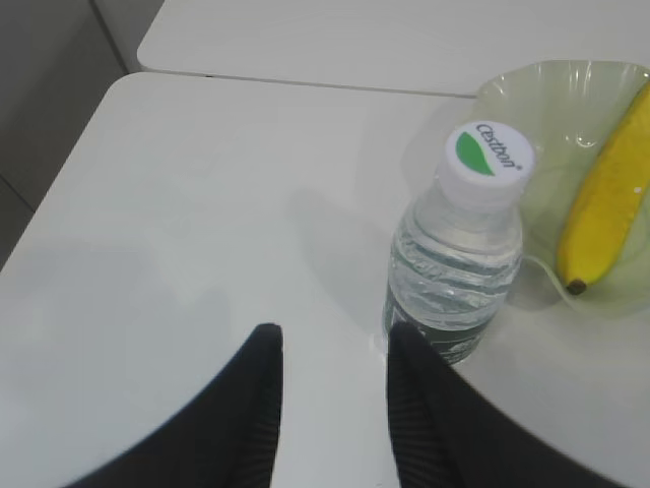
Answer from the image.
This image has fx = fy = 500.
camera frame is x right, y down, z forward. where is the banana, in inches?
(7.3, -0.6, 13.2)

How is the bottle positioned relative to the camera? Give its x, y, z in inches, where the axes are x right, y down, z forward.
(2.1, 0.2, 8.0)

